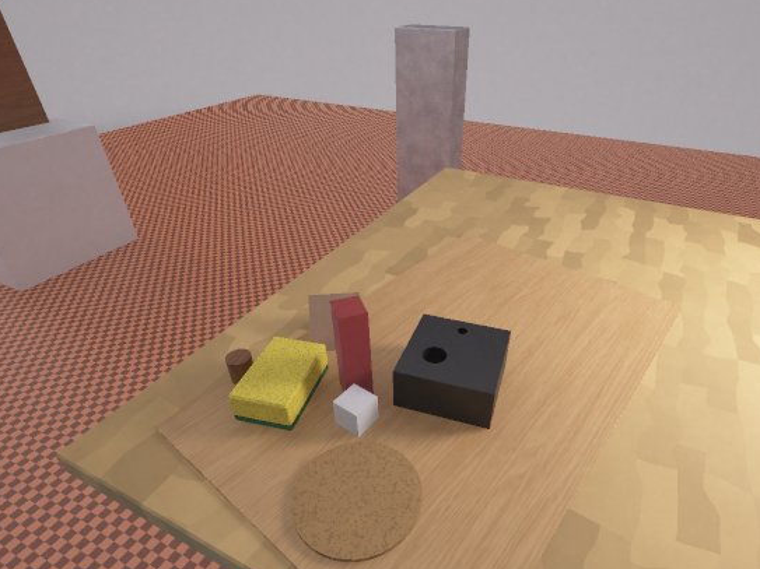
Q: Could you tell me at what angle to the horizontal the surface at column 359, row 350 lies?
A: about 90 degrees
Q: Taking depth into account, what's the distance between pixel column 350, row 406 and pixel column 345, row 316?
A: about 8 cm
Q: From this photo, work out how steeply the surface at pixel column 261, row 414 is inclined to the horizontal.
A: about 89 degrees
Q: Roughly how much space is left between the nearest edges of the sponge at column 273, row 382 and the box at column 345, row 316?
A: about 2 cm
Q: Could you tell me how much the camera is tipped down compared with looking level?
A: about 32 degrees
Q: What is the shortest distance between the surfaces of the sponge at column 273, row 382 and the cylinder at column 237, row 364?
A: about 1 cm
